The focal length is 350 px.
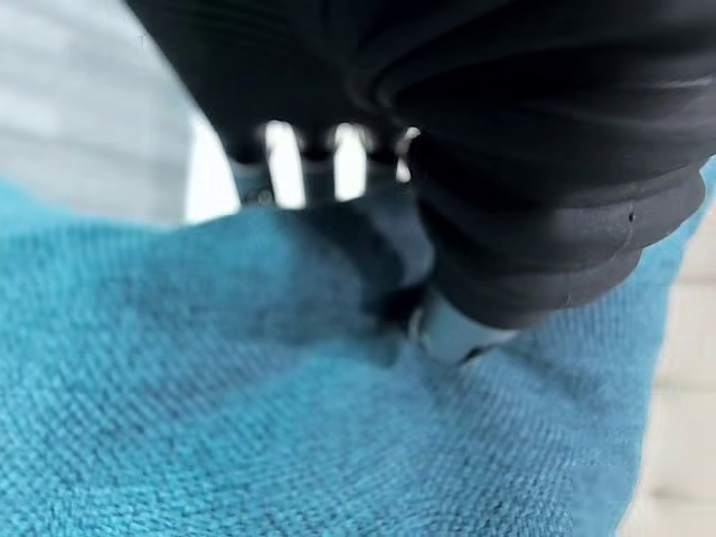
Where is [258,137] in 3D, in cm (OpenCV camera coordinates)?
(-3.3, -4.7, 10.9)

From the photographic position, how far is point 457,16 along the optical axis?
4.9 centimetres

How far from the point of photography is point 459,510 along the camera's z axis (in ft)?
0.266

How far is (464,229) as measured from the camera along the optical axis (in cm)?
7.3

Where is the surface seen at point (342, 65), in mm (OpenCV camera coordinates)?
(-4, -43, 67)

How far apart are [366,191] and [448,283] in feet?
0.166

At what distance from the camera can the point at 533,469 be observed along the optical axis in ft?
0.266

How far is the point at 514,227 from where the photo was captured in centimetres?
6.7

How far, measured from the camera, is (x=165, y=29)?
7.6 centimetres

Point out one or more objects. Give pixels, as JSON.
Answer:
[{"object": "blue cushion", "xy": [223, 404]}]

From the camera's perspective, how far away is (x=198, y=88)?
0.298 ft

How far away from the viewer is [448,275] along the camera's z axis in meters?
0.080

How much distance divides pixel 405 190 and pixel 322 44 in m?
0.056

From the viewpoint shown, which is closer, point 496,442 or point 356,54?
point 356,54

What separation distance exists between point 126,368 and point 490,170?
0.095 m

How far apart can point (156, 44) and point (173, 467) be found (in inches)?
3.72

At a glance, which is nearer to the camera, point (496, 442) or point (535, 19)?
point (535, 19)

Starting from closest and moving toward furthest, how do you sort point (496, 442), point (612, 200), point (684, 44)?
point (684, 44)
point (612, 200)
point (496, 442)
